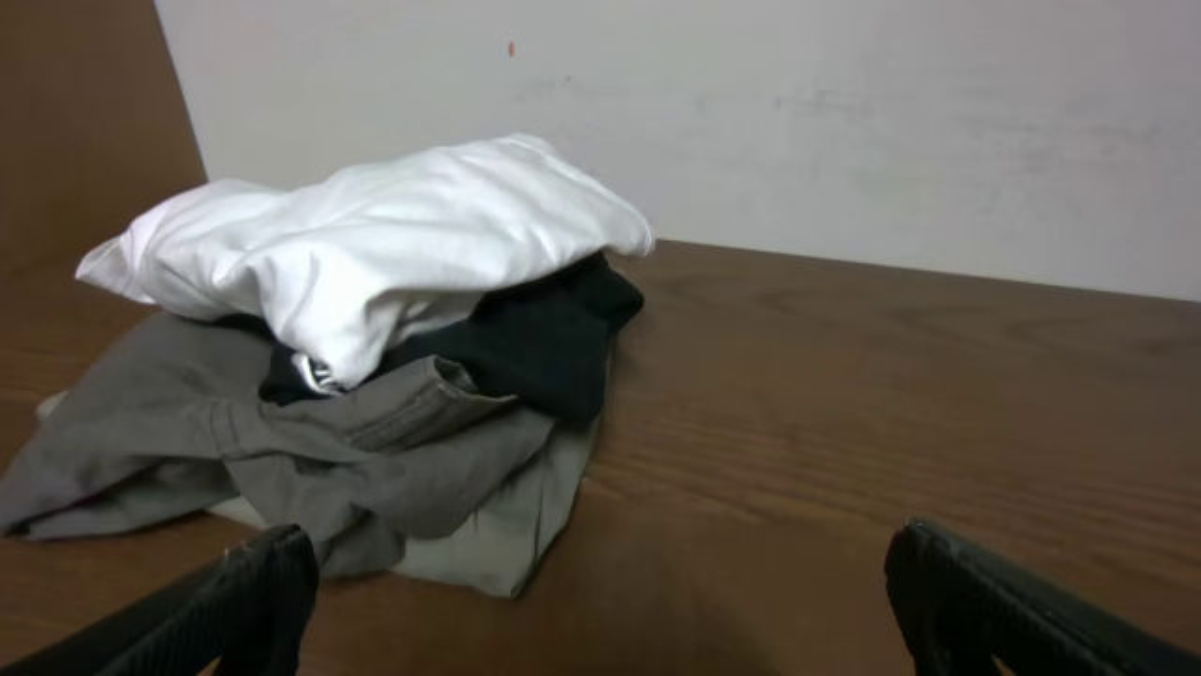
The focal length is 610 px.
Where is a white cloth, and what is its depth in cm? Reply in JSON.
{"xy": [361, 260], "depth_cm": 25.5}
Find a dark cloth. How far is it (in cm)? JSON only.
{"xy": [535, 335], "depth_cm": 29.4}
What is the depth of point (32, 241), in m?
0.510
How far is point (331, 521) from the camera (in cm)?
23.7
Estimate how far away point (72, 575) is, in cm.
27.1
